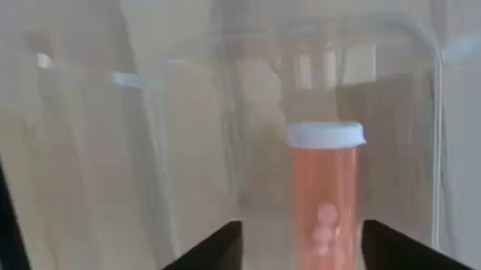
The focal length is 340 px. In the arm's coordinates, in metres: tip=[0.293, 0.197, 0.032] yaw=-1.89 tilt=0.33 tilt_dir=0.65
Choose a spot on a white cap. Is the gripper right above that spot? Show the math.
White cap: at (326, 135)
Spot straight below the gripper: (318, 214)
Gap right in the picture: about 0.003 m
Gap up in the picture: about 0.032 m
Picture right, in the arm's axes = (cos(yaw), sin(yaw)) = (cos(-1.89), sin(-1.89)) = (-0.314, -0.949)
Picture up, in the arm's axes = (-sin(yaw), cos(yaw)) = (0.949, -0.314)
Move = gap right * picture right + gap up * picture up = 0.003 * (-0.314, -0.949) + 0.032 * (0.949, -0.314) = (0.029, -0.013) m
Target = tip + move = (0.293, 0.197) + (0.029, -0.013) = (0.322, 0.184) m
Distance to move = sqrt(0.029^2 + (-0.013)^2) = 0.032 m
Lined up (within 0.02 m)? 0.032 >= 0.02, so no
